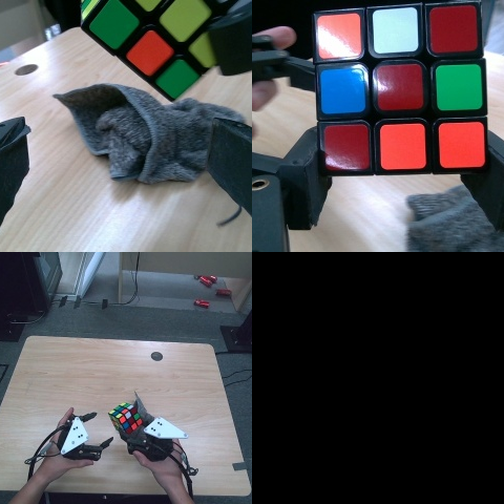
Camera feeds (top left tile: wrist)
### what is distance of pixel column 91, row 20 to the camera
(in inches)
3.6

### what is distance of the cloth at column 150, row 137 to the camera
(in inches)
8.3

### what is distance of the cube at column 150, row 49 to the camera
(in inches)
3.9

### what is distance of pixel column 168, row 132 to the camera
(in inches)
8.0

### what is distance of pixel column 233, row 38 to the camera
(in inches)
3.6

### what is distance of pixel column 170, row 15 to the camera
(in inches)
3.7

